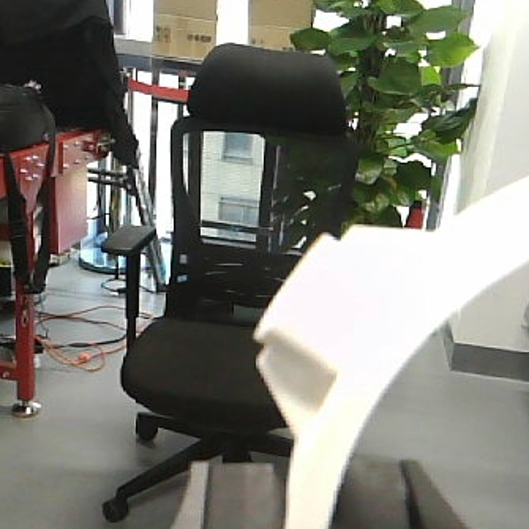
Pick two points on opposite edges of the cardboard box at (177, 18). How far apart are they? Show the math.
Physical span: about 23.0 cm
Edges: (156, 17), (217, 22)
Span in the image = sqrt((217 - 156)^2 + (22 - 17)^2) = 61 px
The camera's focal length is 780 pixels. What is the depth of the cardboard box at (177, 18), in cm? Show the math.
Distance = focal length * physical span / span in the image = 780 * 23.0 / 61 = 294.1 cm
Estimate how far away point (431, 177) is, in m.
2.82
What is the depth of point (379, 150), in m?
2.85
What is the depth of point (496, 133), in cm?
244.9
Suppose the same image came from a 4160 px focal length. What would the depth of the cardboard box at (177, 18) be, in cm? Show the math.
Distance = focal length * physical span / span in the image = 4160 * 23.0 / 61 = 1568.5 cm
